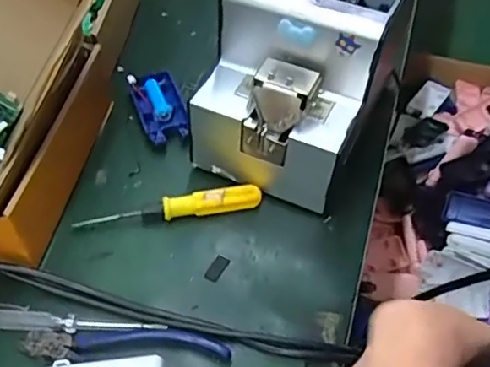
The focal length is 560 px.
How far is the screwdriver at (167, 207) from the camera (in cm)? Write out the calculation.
Edges: (71, 224), (262, 197)
Physical size parallel to the image plane: about 16.1 cm
Size in the image = sqrt((262 - 71)^2 + (224 - 197)^2) = 193 px
Depth = focal length * physical size / size in the image = 560 * 16.1 / 193 = 46.7 cm
